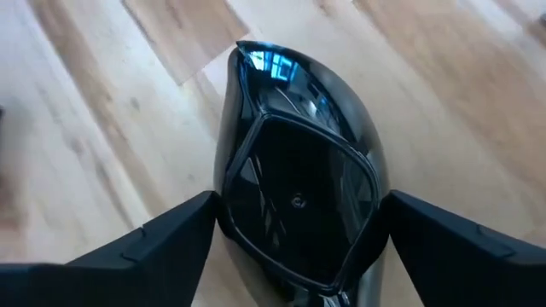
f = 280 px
The straight-line distance between the gripper tips and the rounded plate at [298, 162] is 0.026 m.
